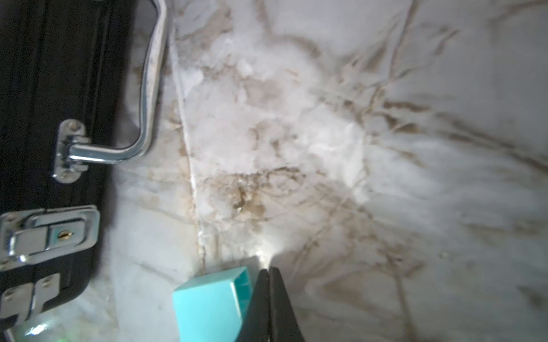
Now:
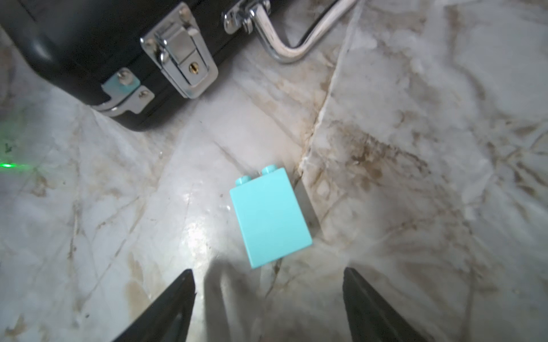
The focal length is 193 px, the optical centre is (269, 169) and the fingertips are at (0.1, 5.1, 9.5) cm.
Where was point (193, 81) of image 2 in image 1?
[75, 240]
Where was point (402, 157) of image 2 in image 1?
[274, 177]
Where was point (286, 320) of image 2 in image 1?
out of view
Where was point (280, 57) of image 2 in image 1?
[136, 153]
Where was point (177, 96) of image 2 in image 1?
[82, 252]
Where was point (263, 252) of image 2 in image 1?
out of view
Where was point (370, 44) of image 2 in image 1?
[198, 77]
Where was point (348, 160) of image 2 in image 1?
[232, 212]
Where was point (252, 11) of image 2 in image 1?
[73, 154]
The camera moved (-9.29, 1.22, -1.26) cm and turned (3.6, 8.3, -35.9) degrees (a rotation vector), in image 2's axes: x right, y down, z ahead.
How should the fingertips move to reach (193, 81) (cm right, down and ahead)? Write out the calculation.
Match in image 1: (75, 240)
Lens distortion: small
Corrected for the turn = (75, 240) rotated by (-3.6, -8.3, 35.9) degrees = (-2, 104)
Disparity in x = -2 - 193 = -195 px
Pixels from centre = -2 - 269 = -271 px
Depth = (focal length * move right - pixels from centre * move ahead) / disparity = (193 * (-9.29) - (-271) * (-1.26)) / (-195) = (-1792.97 - 341.46) / (-195) = -2134.43 / (-195) = 10.9 cm
Right of the camera: about -4.3 cm
Down from the camera: about -4.7 cm
From the fingertips = (right, down, depth) - fingertips = (-4.3, -4.7, 10.9) - (0.1, 5.1, 9.5) = (-4.4, -9.8, 1.4) cm
If I closed now, would that point be between the fingertips? no
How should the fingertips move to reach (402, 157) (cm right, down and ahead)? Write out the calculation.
Match in image 1: (274, 177)
Lens distortion: small
Corrected for the turn = (274, 177) rotated by (-3.6, -8.3, 35.9) degrees = (238, 181)
Disparity in x = 238 - 402 = -164 px
Pixels from centre = 238 - 269 = -31 px
Depth = (focal length * move right - pixels from centre * move ahead) / disparity = (193 * (-9.29) - (-31) * (-1.26)) / (-164) = (-1792.97 - 39.06) / (-164) = -1832.03 / (-164) = 11.2 cm
Right of the camera = (x - centre x) * depth / focal length = (402 - 269) * 11.2 / 193 = 7.7 cm
Down from the camera = (y - centre y) * depth / focal length = (157 - 169) * 11.2 / 193 = -0.7 cm
From the fingertips = (right, down, depth) - fingertips = (7.7, -0.7, 11.2) - (0.1, 5.1, 9.5) = (7.6, -5.8, 1.7) cm
If I closed now, would that point be between the fingertips? no
